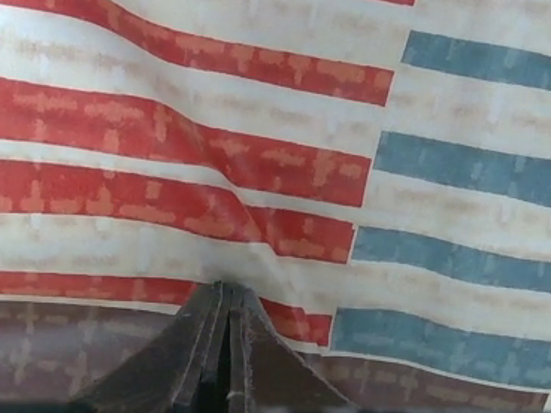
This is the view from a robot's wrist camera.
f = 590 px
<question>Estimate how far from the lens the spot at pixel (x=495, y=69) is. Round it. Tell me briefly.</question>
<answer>Close to 14 centimetres.</answer>
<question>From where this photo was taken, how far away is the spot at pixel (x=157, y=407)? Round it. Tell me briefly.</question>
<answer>Close to 7 centimetres.</answer>
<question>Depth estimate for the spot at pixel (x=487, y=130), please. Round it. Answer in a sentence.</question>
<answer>Its depth is about 15 centimetres.</answer>
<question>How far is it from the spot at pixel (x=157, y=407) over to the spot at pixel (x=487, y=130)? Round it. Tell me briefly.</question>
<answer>11 centimetres</answer>
